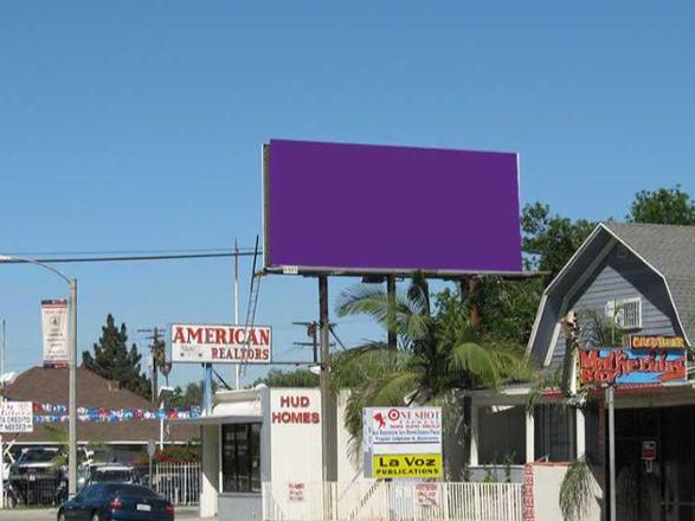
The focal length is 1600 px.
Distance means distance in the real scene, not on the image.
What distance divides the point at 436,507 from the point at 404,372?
4.33 m

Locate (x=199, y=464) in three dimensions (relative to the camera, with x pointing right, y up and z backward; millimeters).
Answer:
(-5760, -7950, -62116)

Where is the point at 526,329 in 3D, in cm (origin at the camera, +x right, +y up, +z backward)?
(646, -250, -5760)

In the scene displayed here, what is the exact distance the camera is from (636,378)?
32913mm

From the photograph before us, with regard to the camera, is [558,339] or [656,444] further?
[558,339]

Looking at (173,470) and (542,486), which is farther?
(173,470)

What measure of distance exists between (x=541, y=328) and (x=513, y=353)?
11.7ft

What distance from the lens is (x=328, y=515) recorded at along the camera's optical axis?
4300 centimetres

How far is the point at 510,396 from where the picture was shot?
39.2 m

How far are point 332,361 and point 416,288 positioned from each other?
3.59m

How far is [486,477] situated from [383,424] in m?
3.31

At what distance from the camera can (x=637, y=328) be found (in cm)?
4054

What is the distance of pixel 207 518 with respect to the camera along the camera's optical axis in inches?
1925

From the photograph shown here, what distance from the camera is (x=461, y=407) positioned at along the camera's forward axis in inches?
1643

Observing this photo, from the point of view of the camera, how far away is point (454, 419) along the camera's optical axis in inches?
1647

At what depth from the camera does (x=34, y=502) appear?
63.9m

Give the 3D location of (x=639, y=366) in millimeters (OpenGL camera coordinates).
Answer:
(6034, -2186, -32855)

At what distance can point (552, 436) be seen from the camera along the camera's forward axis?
41.3 meters

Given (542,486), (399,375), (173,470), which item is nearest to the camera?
(542,486)

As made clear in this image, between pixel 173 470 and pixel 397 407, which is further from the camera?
pixel 173 470

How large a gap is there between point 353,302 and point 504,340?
14.7 feet

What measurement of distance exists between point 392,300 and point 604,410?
8.78m

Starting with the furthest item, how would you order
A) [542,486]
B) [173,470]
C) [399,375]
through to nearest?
[173,470] > [399,375] > [542,486]
